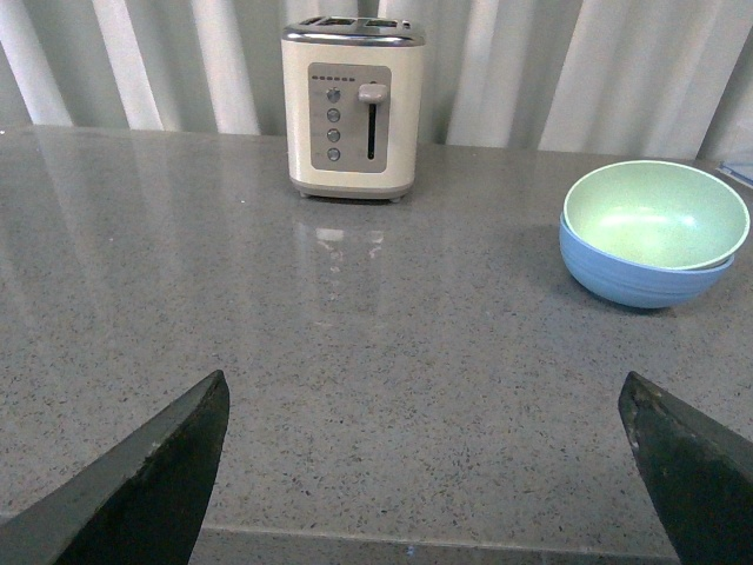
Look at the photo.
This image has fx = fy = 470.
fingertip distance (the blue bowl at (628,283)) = 12 inches
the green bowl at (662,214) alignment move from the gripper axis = 10 inches right and 3 inches down
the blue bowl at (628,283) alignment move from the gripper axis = 7 inches right and 4 inches down
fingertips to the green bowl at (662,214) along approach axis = 13 inches
